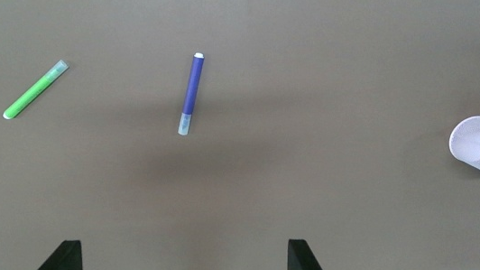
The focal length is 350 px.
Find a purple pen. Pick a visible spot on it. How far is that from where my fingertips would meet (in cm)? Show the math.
Where the fingertips would meet: pixel (185, 248), depth ≈ 16.4 cm
Purple pen: pixel (198, 60), depth ≈ 53.0 cm
Forward = object depth − fingertip depth = 53.0 − 16.4 = 36.6 cm
Right of the fingertips ≈ -0.4 cm
Down from the fingertips ≈ -14.7 cm
Straight-line distance = √(forward² + right² + down²) = √(36.6² + (-0.4)² + (-14.7)²) = 39.4 cm
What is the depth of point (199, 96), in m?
0.554
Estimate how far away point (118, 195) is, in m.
0.596
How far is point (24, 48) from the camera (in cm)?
52.9
